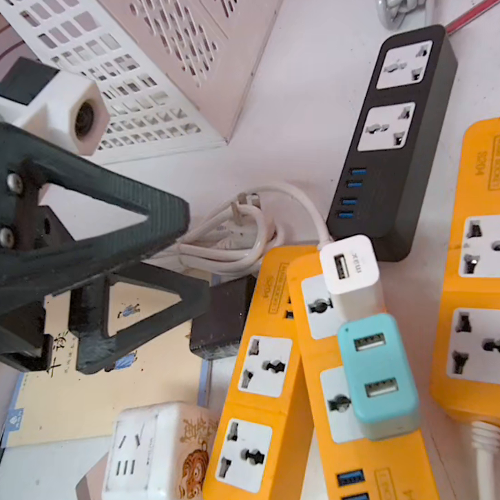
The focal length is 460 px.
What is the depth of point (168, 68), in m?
0.40
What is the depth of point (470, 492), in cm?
22.7
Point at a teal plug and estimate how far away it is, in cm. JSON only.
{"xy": [385, 400], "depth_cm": 18.2}
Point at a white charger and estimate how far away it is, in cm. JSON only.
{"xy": [164, 434], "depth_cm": 27.2}
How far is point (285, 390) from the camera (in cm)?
27.3
